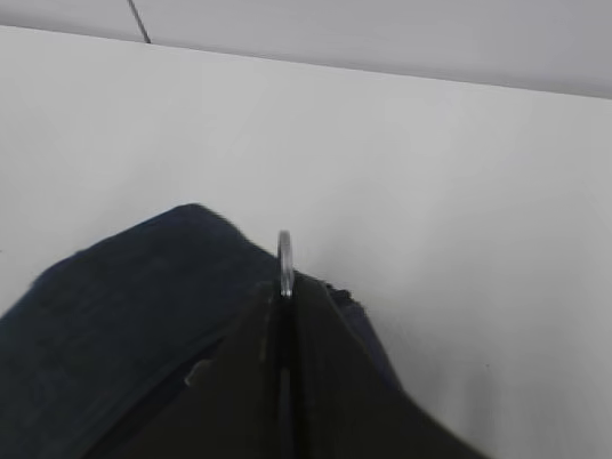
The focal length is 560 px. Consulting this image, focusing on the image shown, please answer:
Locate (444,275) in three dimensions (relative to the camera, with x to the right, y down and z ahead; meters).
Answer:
(0.083, 0.027, 0.339)

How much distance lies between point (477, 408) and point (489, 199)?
132 mm

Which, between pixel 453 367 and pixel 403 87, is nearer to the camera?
pixel 453 367

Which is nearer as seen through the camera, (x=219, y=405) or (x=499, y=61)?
(x=219, y=405)

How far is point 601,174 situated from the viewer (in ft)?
1.158

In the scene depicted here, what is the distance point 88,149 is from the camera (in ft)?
1.576

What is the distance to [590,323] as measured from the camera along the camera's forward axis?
30.4cm

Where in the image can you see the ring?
(284, 264)

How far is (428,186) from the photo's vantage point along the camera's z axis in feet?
1.238

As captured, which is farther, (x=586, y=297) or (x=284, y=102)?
(x=284, y=102)

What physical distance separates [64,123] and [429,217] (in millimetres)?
346

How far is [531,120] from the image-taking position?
389mm

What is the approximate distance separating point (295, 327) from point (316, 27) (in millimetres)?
397

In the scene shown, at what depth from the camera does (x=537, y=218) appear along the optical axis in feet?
1.134

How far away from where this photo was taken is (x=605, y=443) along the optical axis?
0.272 m

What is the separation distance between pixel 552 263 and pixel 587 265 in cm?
1.8

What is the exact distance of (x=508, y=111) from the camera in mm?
398

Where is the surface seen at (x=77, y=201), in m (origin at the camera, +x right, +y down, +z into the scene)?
(-0.183, -0.022, 0.446)
